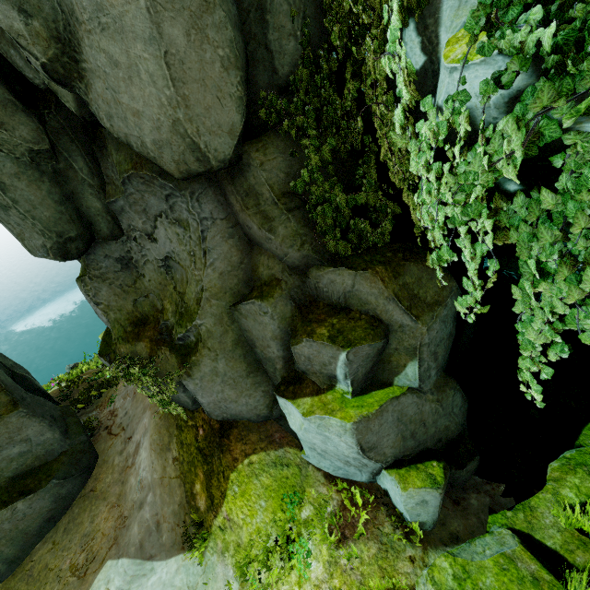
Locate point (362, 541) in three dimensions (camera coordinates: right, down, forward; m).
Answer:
(1.29, 4.71, 5.64)

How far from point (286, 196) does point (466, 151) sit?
310cm

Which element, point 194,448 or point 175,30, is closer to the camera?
point 175,30

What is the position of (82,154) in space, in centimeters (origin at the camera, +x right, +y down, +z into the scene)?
(-416, -275, 578)

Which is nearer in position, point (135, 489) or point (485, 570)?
point (485, 570)

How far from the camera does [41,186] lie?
5566mm

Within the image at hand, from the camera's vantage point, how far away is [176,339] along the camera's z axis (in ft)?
22.8

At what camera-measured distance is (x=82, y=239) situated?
646 cm

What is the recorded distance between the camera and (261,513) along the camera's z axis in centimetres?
658

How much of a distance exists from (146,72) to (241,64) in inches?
54.2

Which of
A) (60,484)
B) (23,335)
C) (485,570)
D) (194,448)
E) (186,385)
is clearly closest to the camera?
(485,570)

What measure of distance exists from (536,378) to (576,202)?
7.59 metres

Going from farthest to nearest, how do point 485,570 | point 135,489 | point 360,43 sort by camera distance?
point 135,489, point 485,570, point 360,43

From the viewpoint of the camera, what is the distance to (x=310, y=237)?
5.46 metres

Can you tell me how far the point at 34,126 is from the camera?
513 centimetres

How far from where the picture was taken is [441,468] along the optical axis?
5.49 metres

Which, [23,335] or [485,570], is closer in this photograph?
[485,570]

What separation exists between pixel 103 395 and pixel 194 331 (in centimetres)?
945

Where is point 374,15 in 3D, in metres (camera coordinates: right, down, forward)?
(1.07, -3.74, 3.94)

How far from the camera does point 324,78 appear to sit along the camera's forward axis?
503 centimetres

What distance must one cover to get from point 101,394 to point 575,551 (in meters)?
15.5

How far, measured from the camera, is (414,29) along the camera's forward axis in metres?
3.65

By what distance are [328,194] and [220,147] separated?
2003mm
